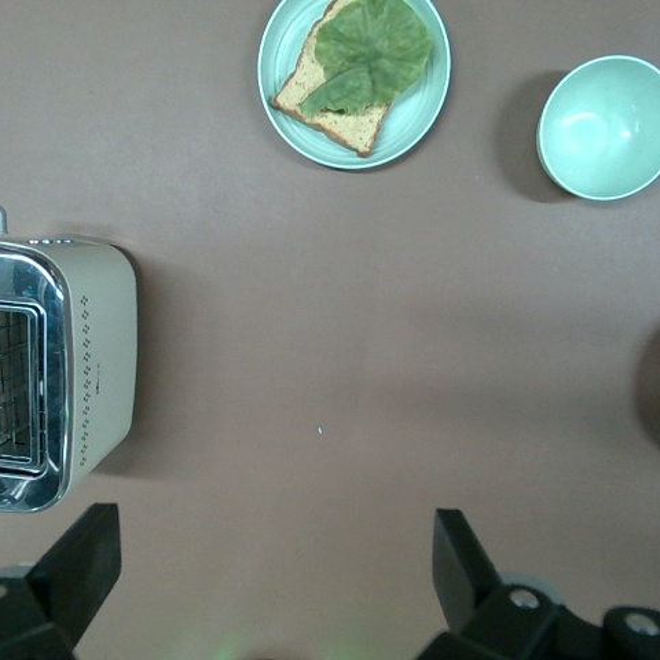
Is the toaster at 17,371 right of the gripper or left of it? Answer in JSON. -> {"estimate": "left"}
